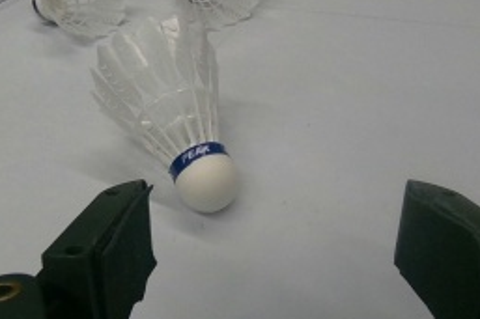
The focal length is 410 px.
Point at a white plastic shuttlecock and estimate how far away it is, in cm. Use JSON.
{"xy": [155, 71], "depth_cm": 16.8}
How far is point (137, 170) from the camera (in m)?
0.196
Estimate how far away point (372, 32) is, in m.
0.259
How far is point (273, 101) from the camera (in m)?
0.221
